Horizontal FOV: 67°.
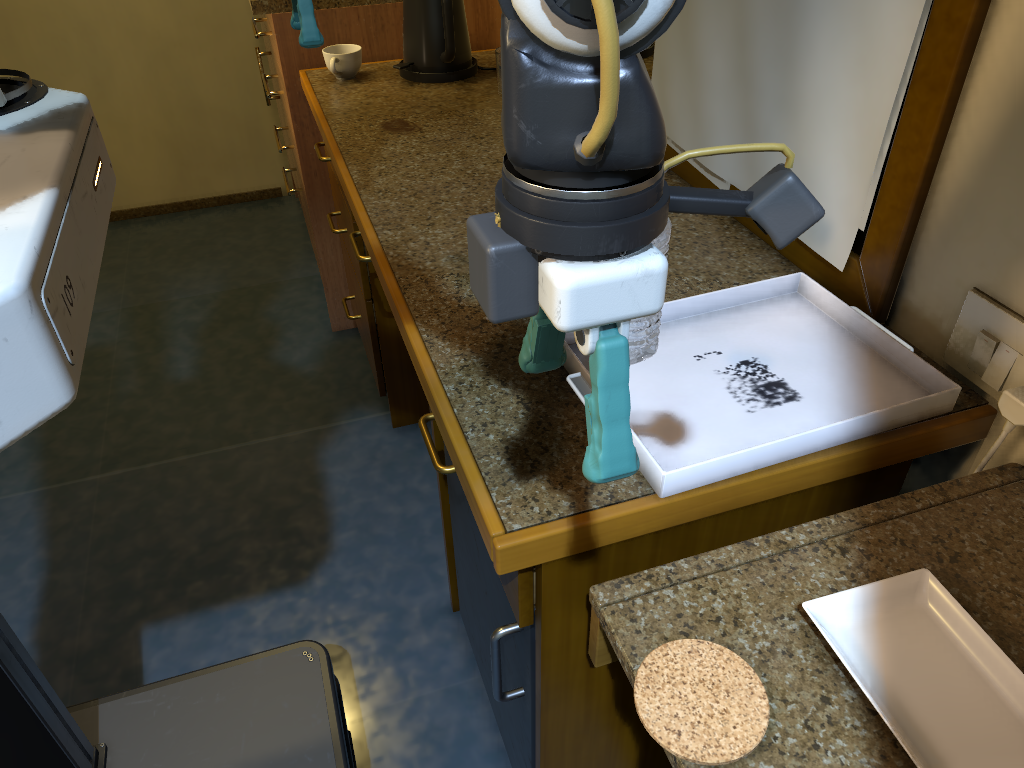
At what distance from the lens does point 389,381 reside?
73.35 inches

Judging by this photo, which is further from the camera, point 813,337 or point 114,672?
point 114,672

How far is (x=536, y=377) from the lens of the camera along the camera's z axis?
85.1cm

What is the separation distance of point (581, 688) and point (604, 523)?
0.905 ft

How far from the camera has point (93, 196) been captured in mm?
577

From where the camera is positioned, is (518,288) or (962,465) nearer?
(518,288)

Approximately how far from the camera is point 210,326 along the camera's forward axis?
2346 mm

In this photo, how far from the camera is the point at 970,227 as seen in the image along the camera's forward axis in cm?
78.0

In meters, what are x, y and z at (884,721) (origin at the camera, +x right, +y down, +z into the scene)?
(0.265, 0.240, 0.548)

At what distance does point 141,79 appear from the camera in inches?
106.58

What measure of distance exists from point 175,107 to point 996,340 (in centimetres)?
281.6

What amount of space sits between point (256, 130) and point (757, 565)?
2778mm

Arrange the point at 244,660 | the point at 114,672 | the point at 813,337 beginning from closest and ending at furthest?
the point at 813,337
the point at 244,660
the point at 114,672

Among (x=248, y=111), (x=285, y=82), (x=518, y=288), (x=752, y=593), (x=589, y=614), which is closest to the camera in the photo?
(x=518, y=288)

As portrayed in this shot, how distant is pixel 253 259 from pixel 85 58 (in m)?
0.87

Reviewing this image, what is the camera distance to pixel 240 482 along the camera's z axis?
1809 millimetres

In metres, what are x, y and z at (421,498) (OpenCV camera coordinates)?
(-0.206, 0.261, 1.756)

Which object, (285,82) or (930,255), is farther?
(285,82)

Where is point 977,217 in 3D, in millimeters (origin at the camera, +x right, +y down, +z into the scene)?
(466, -167, 770)

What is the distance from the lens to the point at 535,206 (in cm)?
28.5

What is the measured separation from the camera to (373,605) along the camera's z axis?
1527mm

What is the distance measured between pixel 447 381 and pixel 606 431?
0.54 metres

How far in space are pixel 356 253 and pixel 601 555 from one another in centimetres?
76.9
